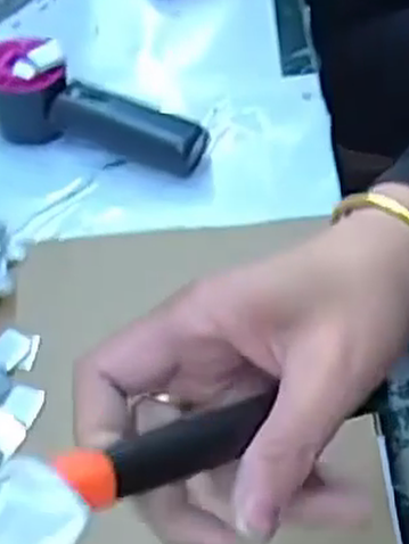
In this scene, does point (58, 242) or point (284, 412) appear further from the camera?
point (58, 242)

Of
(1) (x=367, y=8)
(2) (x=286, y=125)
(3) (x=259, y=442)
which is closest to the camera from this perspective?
(3) (x=259, y=442)

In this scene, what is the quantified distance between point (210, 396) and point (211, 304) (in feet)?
0.123

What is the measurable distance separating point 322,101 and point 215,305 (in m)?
0.365

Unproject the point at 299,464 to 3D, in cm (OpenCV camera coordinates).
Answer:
(3.1, 6.2, 27.9)

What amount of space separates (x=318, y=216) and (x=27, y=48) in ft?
0.765

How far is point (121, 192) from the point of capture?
1.930 ft

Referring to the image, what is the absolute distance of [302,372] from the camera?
286 mm

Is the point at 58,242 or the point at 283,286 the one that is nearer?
the point at 283,286

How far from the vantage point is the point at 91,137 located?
23.42 inches

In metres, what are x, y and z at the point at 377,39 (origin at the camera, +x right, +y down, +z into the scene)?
(0.189, -0.252, 0.987)

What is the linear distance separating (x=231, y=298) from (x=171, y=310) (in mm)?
21

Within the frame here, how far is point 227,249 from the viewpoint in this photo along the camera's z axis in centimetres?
57.3

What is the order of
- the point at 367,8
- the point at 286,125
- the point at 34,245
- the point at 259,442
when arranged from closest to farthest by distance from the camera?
the point at 259,442 → the point at 34,245 → the point at 286,125 → the point at 367,8

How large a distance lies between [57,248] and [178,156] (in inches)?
3.99

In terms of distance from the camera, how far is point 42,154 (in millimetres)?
620

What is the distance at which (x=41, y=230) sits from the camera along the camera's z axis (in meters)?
0.570

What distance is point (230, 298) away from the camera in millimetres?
297

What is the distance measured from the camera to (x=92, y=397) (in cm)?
29.1

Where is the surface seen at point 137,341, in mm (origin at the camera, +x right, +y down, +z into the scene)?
(-22, 24, 292)

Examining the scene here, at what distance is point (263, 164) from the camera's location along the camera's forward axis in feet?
2.003

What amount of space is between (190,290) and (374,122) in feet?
2.738
